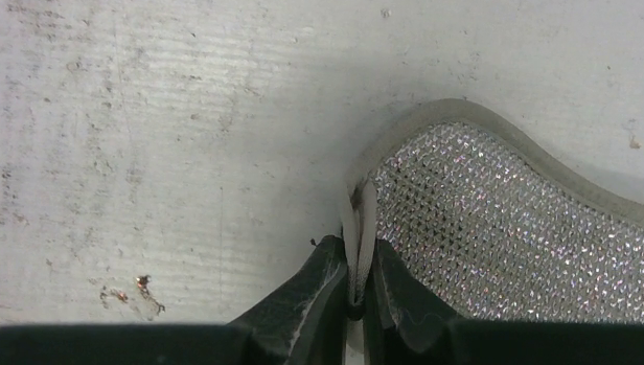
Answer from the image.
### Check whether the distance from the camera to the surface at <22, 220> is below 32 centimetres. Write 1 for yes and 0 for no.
1

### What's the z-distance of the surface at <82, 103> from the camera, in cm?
15.0 centimetres.

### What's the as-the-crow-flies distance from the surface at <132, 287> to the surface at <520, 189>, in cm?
13.8 centimetres.

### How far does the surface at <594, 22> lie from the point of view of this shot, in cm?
15.1 centimetres.

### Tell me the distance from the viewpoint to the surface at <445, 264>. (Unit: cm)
15.5 centimetres.

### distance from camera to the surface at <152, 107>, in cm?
15.1 centimetres.

